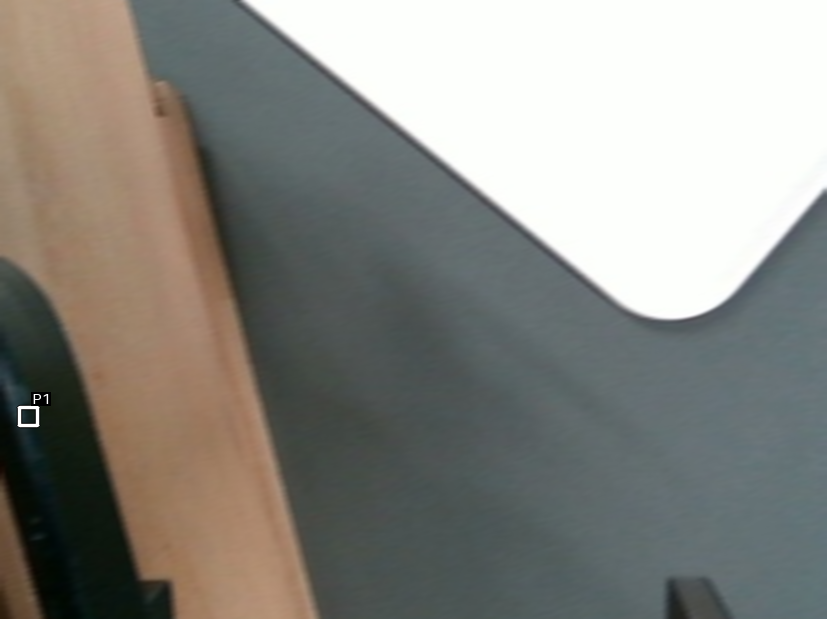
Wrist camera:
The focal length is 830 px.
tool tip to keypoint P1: 3.1 inches
